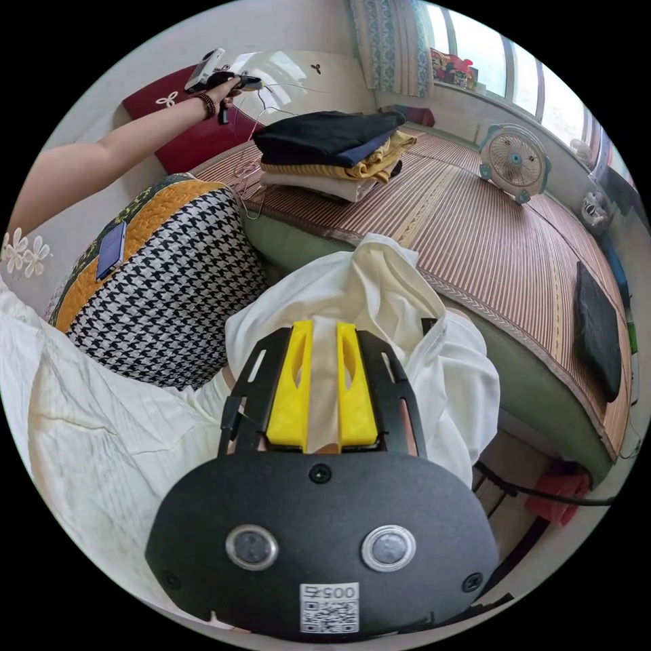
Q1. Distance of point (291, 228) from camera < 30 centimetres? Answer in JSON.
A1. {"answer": false}

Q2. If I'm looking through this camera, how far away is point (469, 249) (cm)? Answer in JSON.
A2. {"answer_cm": 34.0}

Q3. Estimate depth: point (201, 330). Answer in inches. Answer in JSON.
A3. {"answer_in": 19.5}

